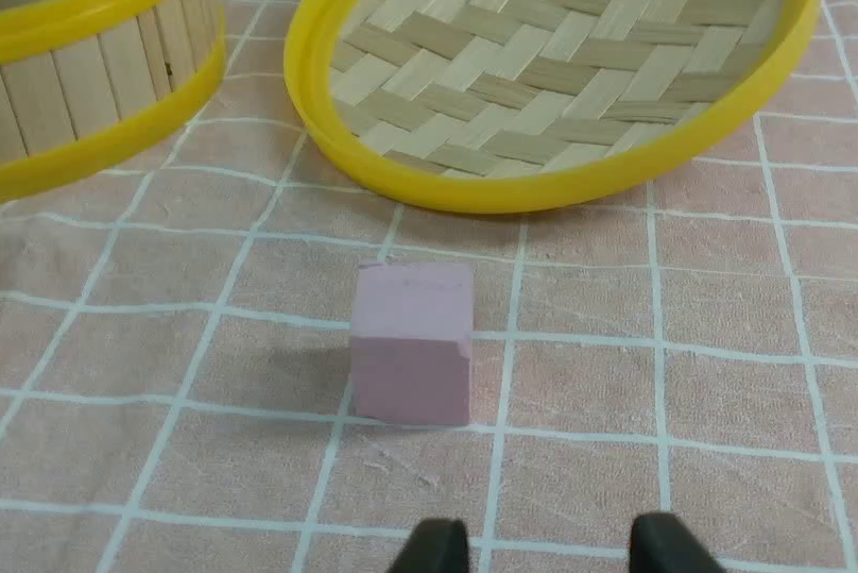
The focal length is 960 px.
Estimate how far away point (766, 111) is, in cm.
42.9
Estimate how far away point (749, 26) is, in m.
0.374
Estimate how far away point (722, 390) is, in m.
0.299
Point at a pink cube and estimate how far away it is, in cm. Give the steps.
Position in the image: (413, 343)
Edges: (409, 425), (412, 262)
Size in pixels = sqrt((412 - 409)^2 + (425 - 262)^2) = 163 px
Real size: about 4.8 cm
Distance = focal length * real size / size in pixels = 960 * 4.8 / 163 = 28.3 cm
